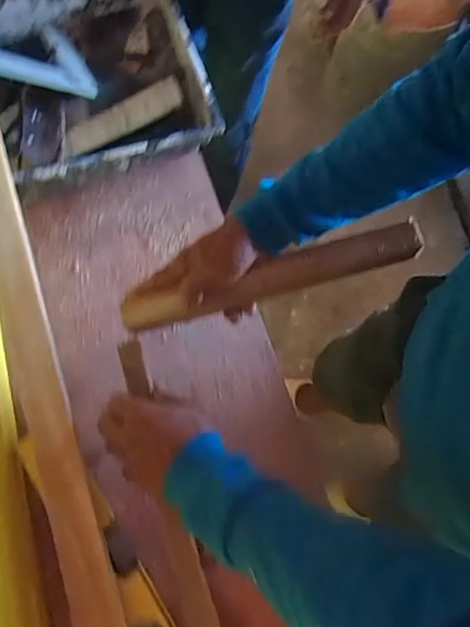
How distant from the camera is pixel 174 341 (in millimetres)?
525

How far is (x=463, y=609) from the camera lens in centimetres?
25.9

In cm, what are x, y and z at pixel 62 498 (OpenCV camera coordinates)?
(-16.1, 16.8, 40.8)

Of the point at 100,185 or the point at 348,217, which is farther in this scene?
the point at 100,185

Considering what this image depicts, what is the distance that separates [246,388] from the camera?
522 millimetres

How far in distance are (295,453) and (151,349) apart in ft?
0.634

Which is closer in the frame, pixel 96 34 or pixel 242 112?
pixel 96 34

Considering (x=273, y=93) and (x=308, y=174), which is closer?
(x=308, y=174)

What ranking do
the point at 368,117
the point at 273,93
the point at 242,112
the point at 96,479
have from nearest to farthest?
the point at 368,117 < the point at 96,479 < the point at 242,112 < the point at 273,93

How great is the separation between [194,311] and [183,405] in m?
0.095

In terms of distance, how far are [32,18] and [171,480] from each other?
0.595 meters

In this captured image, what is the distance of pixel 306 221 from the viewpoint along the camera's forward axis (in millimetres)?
418

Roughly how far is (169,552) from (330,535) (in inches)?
10.83

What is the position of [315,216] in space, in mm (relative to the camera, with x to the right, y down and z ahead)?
(73, -92, 415)

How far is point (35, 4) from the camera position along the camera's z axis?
20.49 inches

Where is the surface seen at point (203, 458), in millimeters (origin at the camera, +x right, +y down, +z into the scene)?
(-28, 116, 371)

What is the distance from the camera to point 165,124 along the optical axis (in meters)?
0.533

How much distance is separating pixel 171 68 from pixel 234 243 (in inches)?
13.42

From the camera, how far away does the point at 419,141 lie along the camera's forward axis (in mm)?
364

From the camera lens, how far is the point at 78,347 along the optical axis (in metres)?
0.512

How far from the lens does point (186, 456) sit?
0.376 m

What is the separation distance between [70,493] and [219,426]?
0.546 feet

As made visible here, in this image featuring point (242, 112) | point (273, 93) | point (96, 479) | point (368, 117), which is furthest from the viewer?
point (273, 93)
